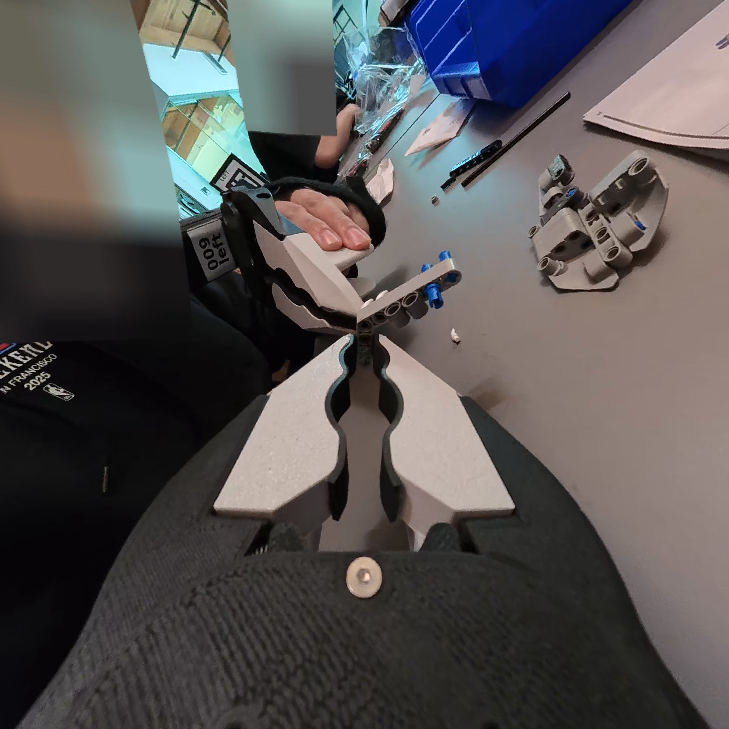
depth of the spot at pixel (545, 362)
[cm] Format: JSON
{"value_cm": 14.2}

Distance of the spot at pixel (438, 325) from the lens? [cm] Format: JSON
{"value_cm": 21.4}

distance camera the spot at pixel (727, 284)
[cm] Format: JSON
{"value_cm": 10.9}

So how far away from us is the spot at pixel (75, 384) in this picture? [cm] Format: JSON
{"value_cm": 22.5}

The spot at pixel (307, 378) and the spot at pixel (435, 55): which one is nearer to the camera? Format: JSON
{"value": "spot at pixel (307, 378)"}

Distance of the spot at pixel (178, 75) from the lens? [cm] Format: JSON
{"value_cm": 450.3}

